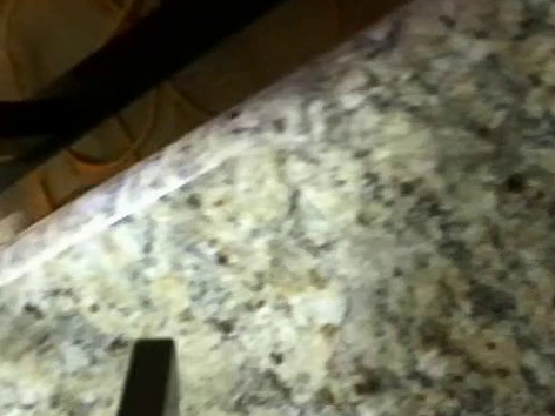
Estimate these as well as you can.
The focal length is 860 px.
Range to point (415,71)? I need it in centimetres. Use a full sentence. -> In camera coordinates, point (415,71) has a depth of 31.2 centimetres.
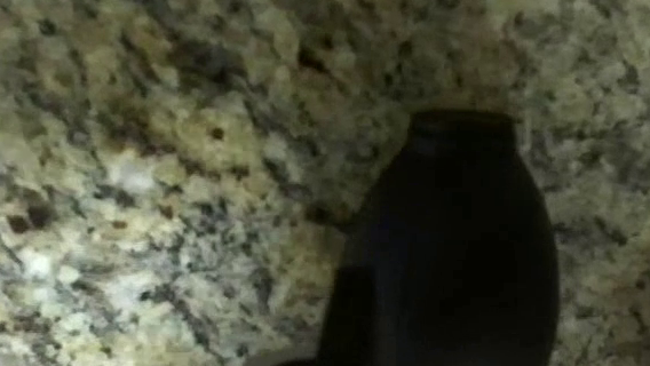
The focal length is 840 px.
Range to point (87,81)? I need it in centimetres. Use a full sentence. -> In camera coordinates, point (87,81) has a depth of 21.0 centimetres.
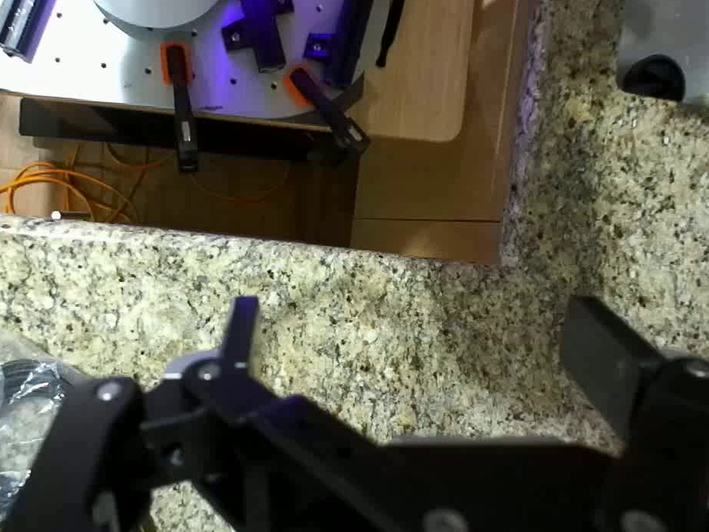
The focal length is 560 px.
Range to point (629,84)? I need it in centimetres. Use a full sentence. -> In camera coordinates, point (629,84) has a depth of 78.1 centimetres.
